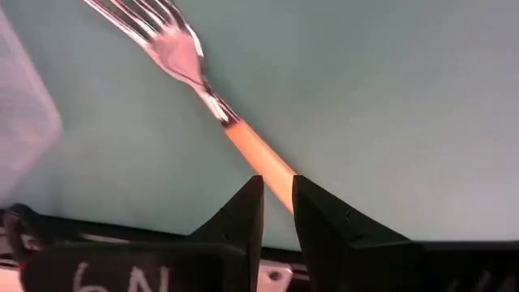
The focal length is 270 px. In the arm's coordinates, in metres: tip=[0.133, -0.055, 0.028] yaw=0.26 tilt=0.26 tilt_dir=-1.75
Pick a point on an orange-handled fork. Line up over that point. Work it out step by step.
Orange-handled fork: pixel (244, 141)
Where the gripper would land: (286, 136)
Error right in the picture ≈ -0.021 m
Error up in the picture ≈ -0.002 m
Picture right, in the arm's axes = (cos(yaw), sin(yaw)) = (cos(0.26), sin(0.26)) = (0.966, 0.257)
Picture up, in the arm's axes = (-sin(yaw), cos(yaw)) = (-0.257, 0.966)
Move = error right · picture right + error up · picture up = -0.021 · (0.966, 0.257) + (-0.002) · (-0.257, 0.966) = (-0.020, -0.007) m
New position = tip + move = (0.133, -0.055) + (-0.020, -0.007) = (0.113, -0.062) m
Length of the move = √((-0.020)² + (-0.007)²) = 0.021 m
Already lined up (within 0.02 m)? 0.021 ≥ 0.02, so no
